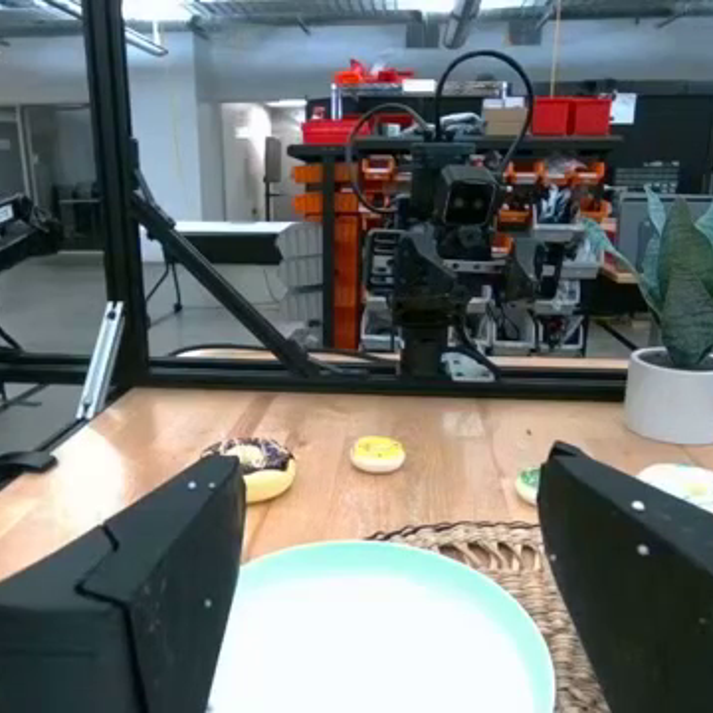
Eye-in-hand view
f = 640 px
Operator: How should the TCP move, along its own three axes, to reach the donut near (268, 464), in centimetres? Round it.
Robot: 6 cm to the left, 20 cm down, 36 cm forward
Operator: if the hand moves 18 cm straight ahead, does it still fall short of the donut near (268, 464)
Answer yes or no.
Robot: yes
